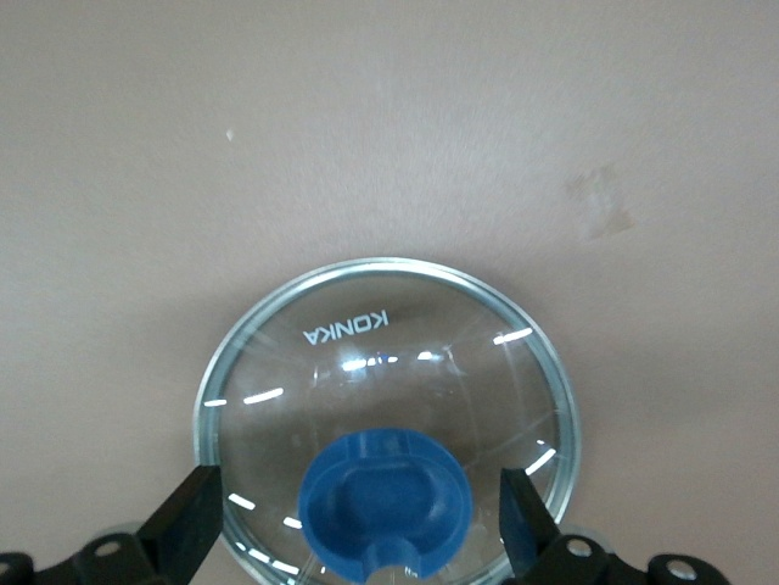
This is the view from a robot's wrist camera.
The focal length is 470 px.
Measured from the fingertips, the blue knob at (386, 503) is 1.2 centimetres away.
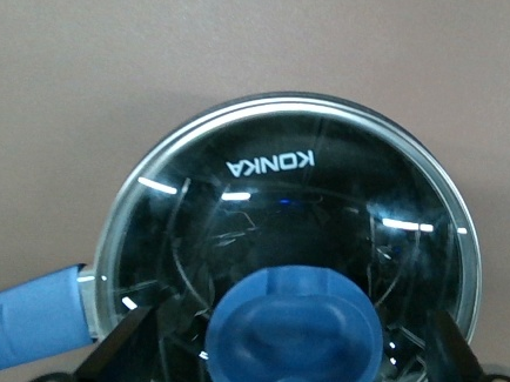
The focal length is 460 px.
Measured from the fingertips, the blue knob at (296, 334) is 0.7 centimetres away.
